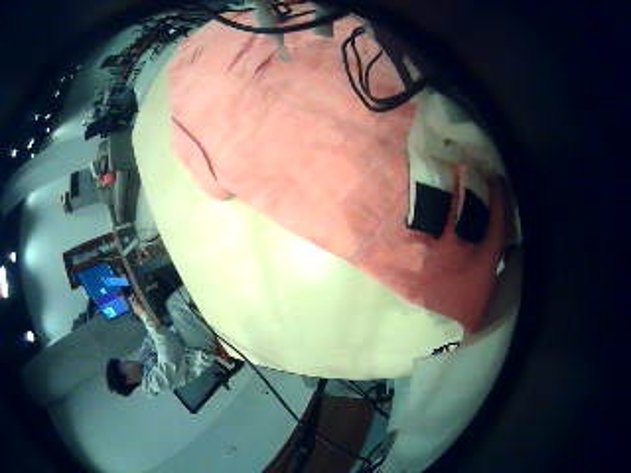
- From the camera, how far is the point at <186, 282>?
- 33 cm
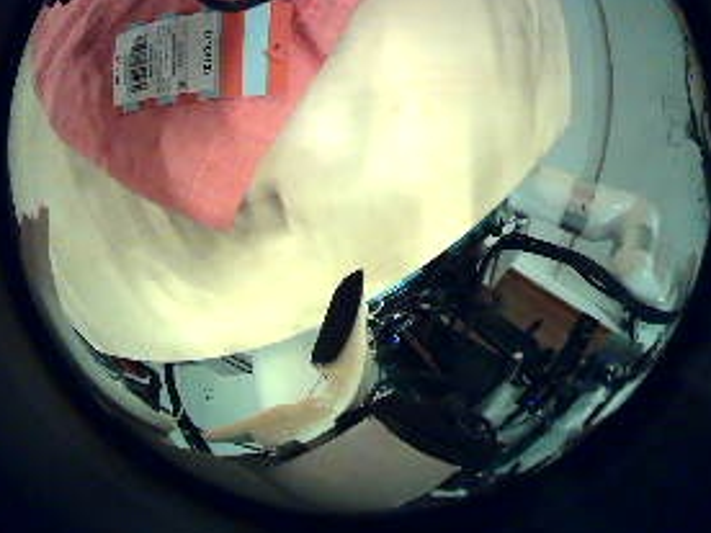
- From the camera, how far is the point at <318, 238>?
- 12 cm
